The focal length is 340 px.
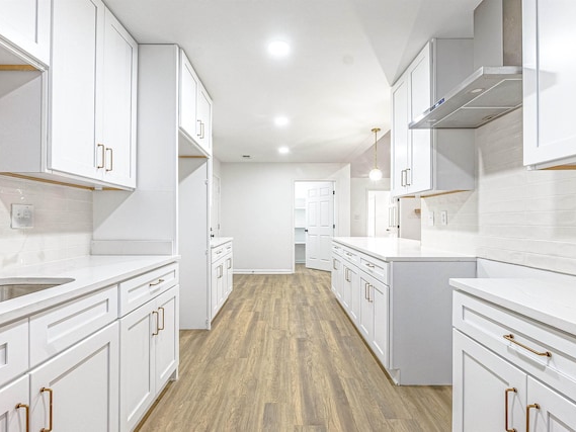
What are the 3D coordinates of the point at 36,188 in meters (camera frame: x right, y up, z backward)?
(-1.37, 0.15, -1.84)

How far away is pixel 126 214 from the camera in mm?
2363

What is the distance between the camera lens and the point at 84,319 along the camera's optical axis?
131 cm

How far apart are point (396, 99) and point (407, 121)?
0.42 meters

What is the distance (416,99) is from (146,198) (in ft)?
7.08

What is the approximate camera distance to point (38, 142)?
149cm

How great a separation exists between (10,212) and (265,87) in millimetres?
2364

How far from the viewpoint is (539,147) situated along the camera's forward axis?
1303 mm

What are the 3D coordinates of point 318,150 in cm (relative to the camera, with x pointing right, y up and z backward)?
(55, 118, -609)

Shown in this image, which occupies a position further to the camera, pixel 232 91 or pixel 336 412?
pixel 232 91

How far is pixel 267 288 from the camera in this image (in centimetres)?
571

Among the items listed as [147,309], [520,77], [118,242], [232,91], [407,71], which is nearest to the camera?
[520,77]

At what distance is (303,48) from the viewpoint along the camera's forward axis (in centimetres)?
254

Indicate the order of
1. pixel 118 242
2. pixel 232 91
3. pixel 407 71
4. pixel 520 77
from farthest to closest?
pixel 232 91 → pixel 407 71 → pixel 118 242 → pixel 520 77

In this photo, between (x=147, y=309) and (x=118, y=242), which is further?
(x=118, y=242)

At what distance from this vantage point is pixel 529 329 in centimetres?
103

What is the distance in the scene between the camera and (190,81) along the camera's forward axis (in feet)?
9.11

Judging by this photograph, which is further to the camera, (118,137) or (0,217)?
(118,137)

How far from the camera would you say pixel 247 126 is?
4675 millimetres

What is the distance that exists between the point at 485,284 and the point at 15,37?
6.84 feet

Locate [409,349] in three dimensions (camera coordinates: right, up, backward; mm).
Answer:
(843, -929, -2351)

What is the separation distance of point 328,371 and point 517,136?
6.69 ft

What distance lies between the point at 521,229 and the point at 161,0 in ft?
8.03
